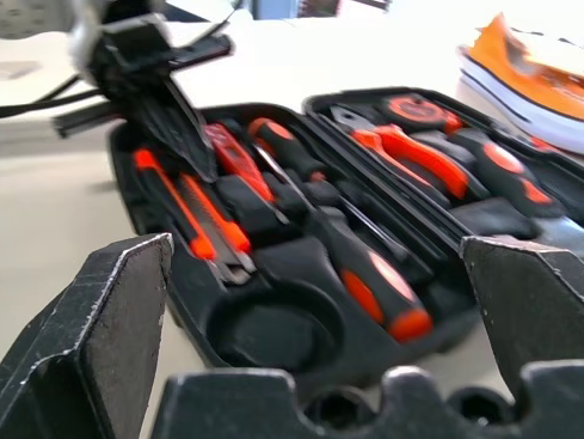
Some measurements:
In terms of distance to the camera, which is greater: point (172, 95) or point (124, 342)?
Point (172, 95).
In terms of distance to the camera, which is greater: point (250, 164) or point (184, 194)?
Point (250, 164).
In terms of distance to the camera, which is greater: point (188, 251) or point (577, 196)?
Point (577, 196).
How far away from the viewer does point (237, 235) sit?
About 23.6 cm.
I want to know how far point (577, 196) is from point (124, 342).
About 32.1 cm.
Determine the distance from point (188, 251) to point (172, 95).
About 11.6 cm.
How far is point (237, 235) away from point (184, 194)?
About 4.7 cm.
